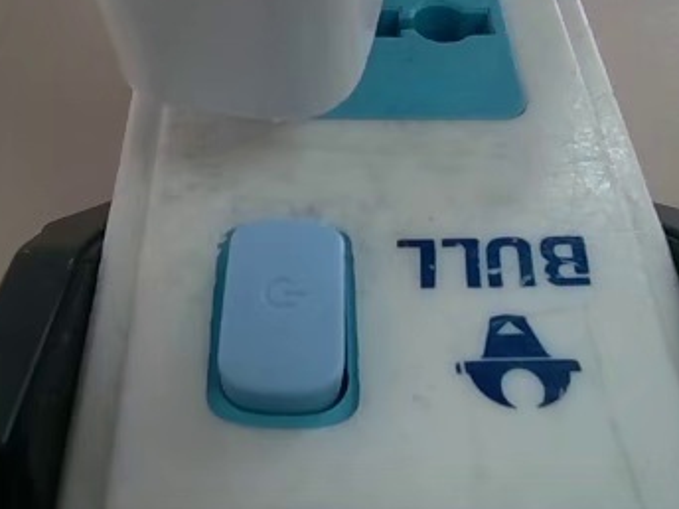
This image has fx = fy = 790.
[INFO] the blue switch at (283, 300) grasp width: 0.4 in.
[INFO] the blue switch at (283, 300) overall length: 0.7 in.
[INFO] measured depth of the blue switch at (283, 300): 2.7 in.
